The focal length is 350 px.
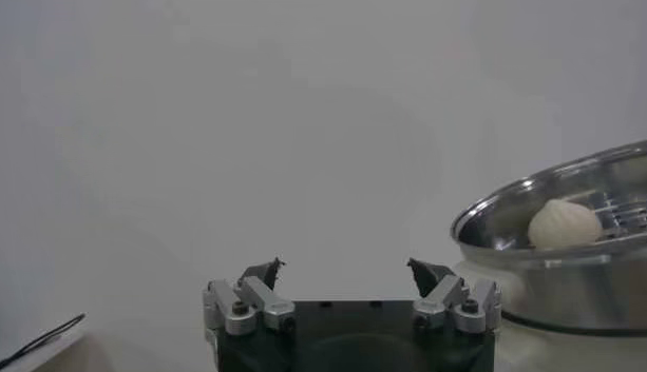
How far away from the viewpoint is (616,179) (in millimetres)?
431

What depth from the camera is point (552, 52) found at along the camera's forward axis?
0.669 meters

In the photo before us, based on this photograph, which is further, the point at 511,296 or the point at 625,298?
the point at 511,296

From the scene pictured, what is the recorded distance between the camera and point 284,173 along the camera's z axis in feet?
2.182

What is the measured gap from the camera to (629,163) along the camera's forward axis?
419 mm

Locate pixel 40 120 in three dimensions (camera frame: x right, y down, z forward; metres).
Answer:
(-0.541, -0.125, 0.662)

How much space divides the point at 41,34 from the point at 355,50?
1.927ft

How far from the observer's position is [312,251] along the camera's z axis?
68.0 cm

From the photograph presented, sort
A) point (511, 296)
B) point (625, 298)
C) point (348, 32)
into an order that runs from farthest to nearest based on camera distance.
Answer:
1. point (348, 32)
2. point (511, 296)
3. point (625, 298)

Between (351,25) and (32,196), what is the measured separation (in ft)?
2.289

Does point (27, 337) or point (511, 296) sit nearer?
point (511, 296)

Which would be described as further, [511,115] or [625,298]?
[511,115]

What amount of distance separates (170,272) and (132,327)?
0.140 m

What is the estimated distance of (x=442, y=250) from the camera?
684 millimetres

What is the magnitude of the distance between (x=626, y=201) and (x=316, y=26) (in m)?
0.548

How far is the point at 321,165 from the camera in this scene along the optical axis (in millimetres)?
664

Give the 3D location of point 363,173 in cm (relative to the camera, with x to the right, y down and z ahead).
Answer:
(7.7, -2.4, 66.6)

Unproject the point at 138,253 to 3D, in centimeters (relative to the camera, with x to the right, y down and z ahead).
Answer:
(-36.3, 13.2, 68.0)

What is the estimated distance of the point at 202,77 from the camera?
65.3 cm

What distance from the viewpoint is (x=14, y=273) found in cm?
68.5

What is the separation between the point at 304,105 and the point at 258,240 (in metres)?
0.274

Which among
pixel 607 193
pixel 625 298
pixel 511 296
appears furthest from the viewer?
pixel 607 193

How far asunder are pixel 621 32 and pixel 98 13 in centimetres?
101.8
